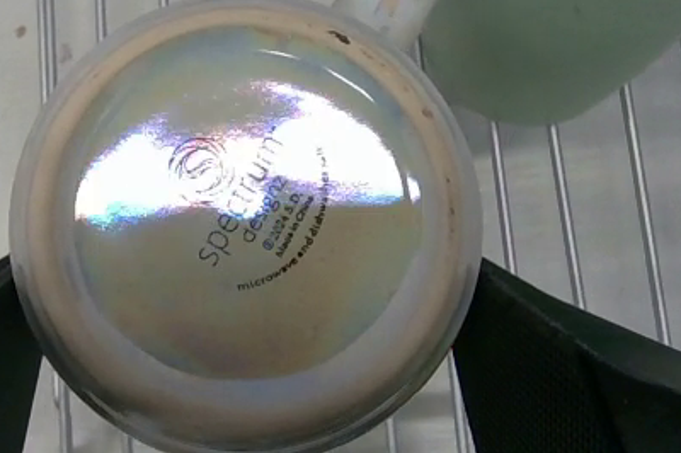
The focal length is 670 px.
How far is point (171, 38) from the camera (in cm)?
12.1
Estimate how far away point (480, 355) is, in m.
0.12
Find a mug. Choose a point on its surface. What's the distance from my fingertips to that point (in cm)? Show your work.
Where the fingertips would meet: at (243, 251), depth ≈ 14.9 cm
Mug: at (246, 223), depth ≈ 11.7 cm
Ahead = object depth - fingertip depth = 11.7 - 14.9 = -3.2 cm
Right of the fingertips ≈ 0.1 cm
Down from the fingertips ≈ -0.9 cm
Distance = √(ahead² + right² + down²) = √((-3.2)² + 0.1² + (-0.9)²) = 3.3 cm
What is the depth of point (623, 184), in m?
0.28
